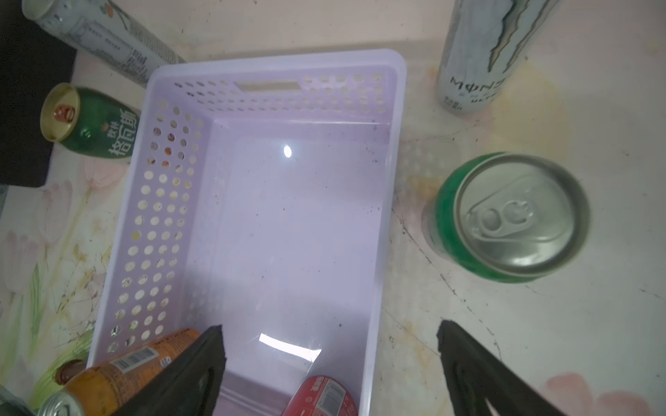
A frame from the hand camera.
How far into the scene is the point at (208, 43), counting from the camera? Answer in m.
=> approximately 0.338 metres
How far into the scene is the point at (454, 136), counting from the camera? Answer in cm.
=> approximately 22.8 centimetres
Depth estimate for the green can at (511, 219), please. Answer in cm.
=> approximately 11.1 centimetres
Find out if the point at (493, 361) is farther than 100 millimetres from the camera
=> no
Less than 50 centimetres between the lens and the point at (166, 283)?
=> yes
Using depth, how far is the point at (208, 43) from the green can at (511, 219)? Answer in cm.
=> approximately 41.2 centimetres
